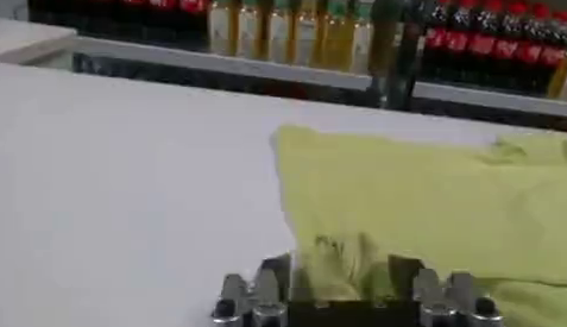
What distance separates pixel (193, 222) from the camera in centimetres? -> 26.7
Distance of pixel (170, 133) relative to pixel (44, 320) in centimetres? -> 22.6
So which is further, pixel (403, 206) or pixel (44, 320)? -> pixel (403, 206)
